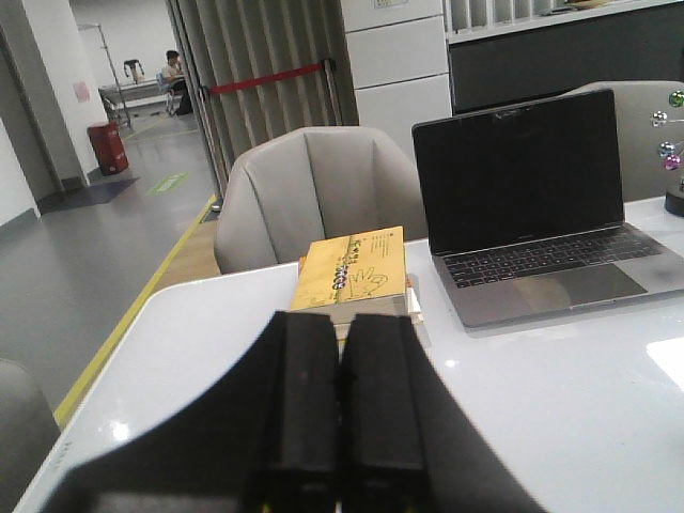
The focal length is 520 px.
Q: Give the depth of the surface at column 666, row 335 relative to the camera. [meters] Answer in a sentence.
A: The surface at column 666, row 335 sits 0.560 m from the camera.
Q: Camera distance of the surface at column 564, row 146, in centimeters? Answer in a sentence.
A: The camera sees the surface at column 564, row 146 at a depth of 78.7 cm.
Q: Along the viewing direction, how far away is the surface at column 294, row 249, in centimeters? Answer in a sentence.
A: In camera coordinates, the surface at column 294, row 249 has a depth of 116.1 cm.
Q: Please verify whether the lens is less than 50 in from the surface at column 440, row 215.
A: Yep.
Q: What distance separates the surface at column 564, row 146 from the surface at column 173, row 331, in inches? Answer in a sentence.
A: The distance from the surface at column 564, row 146 to the surface at column 173, row 331 is 25.2 in.
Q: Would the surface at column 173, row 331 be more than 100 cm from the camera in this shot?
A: Nope.
